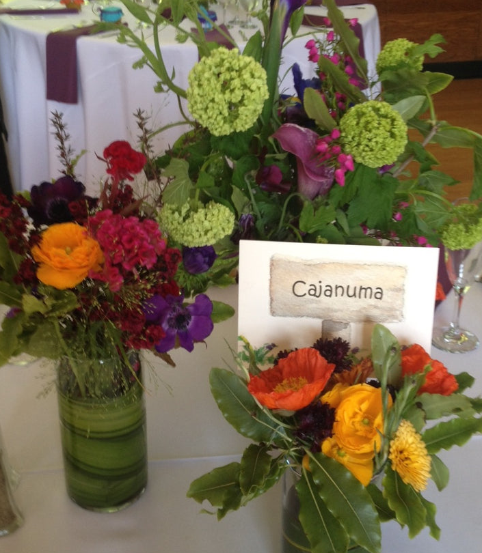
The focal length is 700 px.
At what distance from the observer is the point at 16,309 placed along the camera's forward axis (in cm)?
59

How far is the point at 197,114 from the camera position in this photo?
56cm

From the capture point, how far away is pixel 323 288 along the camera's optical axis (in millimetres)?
645

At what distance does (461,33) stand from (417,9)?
0.41 metres

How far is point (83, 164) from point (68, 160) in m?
2.01

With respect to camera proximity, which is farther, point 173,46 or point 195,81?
point 173,46

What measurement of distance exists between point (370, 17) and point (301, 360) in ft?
7.24

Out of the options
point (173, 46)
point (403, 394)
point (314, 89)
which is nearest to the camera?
point (403, 394)

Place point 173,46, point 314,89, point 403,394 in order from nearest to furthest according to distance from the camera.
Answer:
point 403,394, point 314,89, point 173,46

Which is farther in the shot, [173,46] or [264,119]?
[173,46]

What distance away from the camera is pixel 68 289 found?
1.86 feet

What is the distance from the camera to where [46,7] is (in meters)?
2.66

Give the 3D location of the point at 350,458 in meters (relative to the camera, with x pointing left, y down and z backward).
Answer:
(-0.08, 0.14, -0.52)

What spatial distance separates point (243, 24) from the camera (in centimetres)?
248

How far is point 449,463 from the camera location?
785mm

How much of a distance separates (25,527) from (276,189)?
0.42 meters

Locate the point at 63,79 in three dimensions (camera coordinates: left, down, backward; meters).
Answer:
(0.59, -0.65, -2.33)

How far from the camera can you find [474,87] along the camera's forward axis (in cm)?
505

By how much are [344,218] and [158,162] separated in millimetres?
201

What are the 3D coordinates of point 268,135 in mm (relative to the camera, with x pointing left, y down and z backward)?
(-26, -133, -663)

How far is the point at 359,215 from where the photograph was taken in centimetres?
62

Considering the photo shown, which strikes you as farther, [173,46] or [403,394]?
[173,46]

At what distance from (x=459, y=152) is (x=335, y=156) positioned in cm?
356
